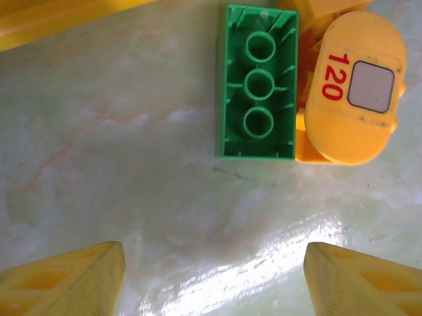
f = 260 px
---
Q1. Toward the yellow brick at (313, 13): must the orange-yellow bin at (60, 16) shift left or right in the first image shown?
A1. right

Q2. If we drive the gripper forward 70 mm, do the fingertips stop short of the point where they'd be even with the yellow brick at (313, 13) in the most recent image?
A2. No.

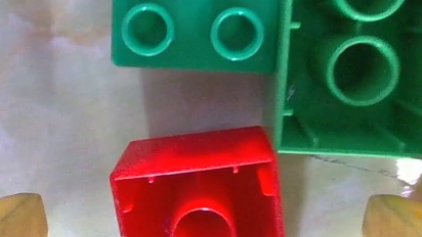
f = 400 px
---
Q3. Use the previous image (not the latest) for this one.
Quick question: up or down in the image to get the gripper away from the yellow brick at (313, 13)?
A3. down

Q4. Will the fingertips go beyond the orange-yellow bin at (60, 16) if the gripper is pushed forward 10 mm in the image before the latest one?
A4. No.

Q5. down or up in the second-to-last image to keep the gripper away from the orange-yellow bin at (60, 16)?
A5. down

